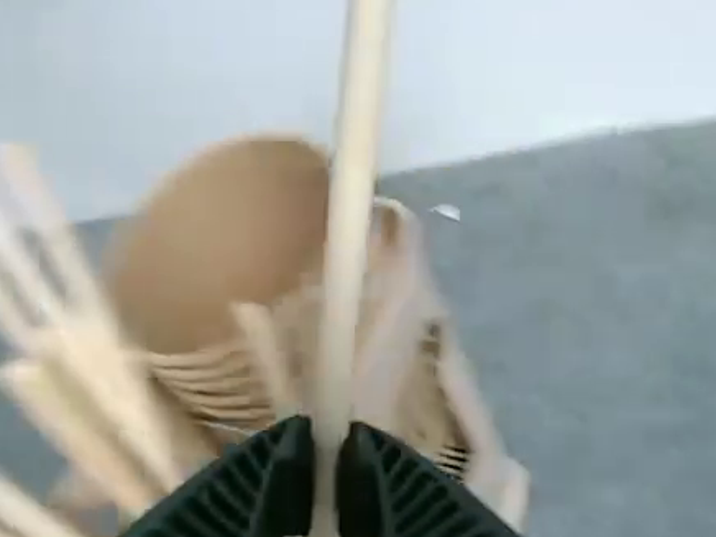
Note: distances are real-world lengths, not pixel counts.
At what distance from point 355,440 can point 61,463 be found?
35.2 centimetres

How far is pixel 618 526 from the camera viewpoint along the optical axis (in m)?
0.284

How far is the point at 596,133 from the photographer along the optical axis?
0.427 m

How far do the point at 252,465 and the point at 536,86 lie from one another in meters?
0.346

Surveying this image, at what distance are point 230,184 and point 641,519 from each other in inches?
7.99

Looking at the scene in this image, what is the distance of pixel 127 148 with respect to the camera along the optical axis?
510 mm

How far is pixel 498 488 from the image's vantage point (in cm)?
28.3

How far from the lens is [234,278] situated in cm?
22.2

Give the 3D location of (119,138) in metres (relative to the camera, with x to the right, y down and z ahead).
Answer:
(-0.160, -0.086, 0.504)

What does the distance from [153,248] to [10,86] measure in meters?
0.345

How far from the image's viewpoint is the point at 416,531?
0.098 metres

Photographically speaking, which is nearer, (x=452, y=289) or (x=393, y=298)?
(x=393, y=298)

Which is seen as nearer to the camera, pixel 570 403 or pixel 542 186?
pixel 570 403

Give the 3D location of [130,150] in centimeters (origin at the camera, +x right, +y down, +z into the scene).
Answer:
(-15.4, -8.0, 51.0)

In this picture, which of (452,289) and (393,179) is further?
(393,179)

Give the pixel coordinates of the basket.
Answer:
(404, 381)

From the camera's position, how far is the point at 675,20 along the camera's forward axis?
1.210 feet

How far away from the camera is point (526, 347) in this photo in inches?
13.95
